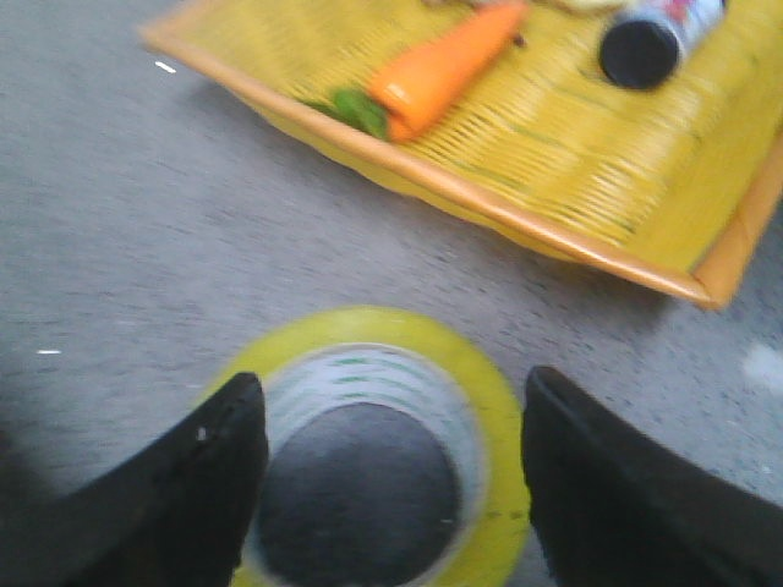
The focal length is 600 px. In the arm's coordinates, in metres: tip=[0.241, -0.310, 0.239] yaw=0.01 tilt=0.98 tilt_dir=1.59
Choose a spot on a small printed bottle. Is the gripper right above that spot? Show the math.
Small printed bottle: at (656, 33)
Spot straight below the gripper: (379, 562)
Offset right in the image ≈ 0.133 m
Offset up in the image ≈ 0.240 m
Image right, in the arm's axes = (cos(yaw), sin(yaw)) = (cos(0.01), sin(0.01)) = (1.000, 0.010)
Image up, in the arm's axes = (-sin(yaw), cos(yaw)) = (-0.010, 1.000)
Move = offset right * image right + offset up * image up = 0.133 * (1.000, 0.010) + 0.240 * (-0.010, 1.000) = (0.131, 0.241) m
Target = tip + move = (0.241, -0.310) + (0.131, 0.241) = (0.372, -0.069) m
Distance to move = sqrt(0.131^2 + 0.241^2) = 0.274 m
Lined up (within 0.02 m)? 0.274 >= 0.02, so no
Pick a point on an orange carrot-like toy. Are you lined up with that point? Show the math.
Orange carrot-like toy: at (422, 82)
Spot straight below the gripper: (379, 562)
Offset right in the image ≈ 0.015 m
Offset up in the image ≈ 0.218 m
Image right, in the arm's axes = (cos(yaw), sin(yaw)) = (cos(0.01), sin(0.01)) = (1.000, 0.010)
Image up, in the arm's axes = (-sin(yaw), cos(yaw)) = (-0.010, 1.000)
Move = offset right * image right + offset up * image up = 0.015 * (1.000, 0.010) + 0.218 * (-0.010, 1.000) = (0.013, 0.218) m
Target = tip + move = (0.241, -0.310) + (0.013, 0.218) = (0.254, -0.092) m
Distance to move = sqrt(0.013^2 + 0.218^2) = 0.218 m
Lined up (within 0.02 m)? 0.218 >= 0.02, so no
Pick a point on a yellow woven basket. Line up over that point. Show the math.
Yellow woven basket: at (651, 188)
Spot straight below the gripper: (379, 562)
Offset right in the image ≈ 0.130 m
Offset up in the image ≈ 0.169 m
Image right, in the arm's axes = (cos(yaw), sin(yaw)) = (cos(0.01), sin(0.01)) = (1.000, 0.010)
Image up, in the arm's axes = (-sin(yaw), cos(yaw)) = (-0.010, 1.000)
Move = offset right * image right + offset up * image up = 0.130 * (1.000, 0.010) + 0.169 * (-0.010, 1.000) = (0.128, 0.170) m
Target = tip + move = (0.241, -0.310) + (0.128, 0.170) = (0.369, -0.140) m
Distance to move = sqrt(0.128^2 + 0.170^2) = 0.213 m
Lined up already (within 0.02 m)? 0.213 >= 0.02, so no
